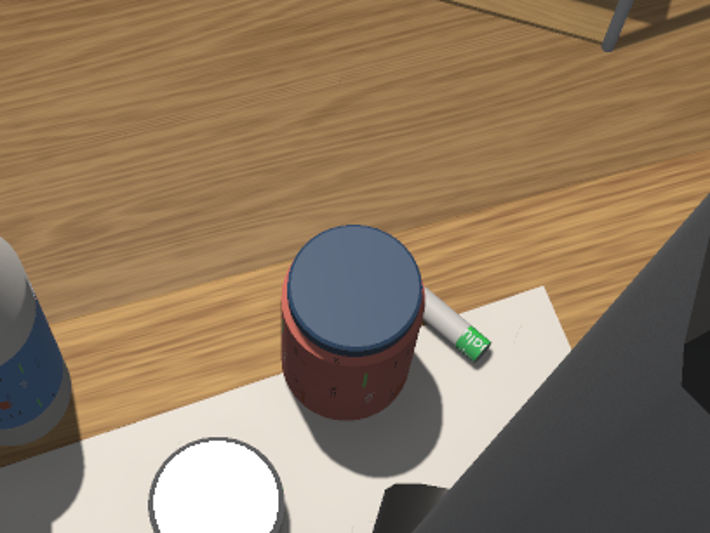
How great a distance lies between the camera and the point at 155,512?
0.90m

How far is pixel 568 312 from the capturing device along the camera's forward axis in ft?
3.29

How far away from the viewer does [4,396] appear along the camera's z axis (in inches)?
33.80

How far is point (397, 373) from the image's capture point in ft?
2.98

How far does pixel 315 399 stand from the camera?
935 mm

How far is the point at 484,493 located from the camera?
536mm

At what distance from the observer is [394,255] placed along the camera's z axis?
862 millimetres

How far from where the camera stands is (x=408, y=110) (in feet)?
6.87
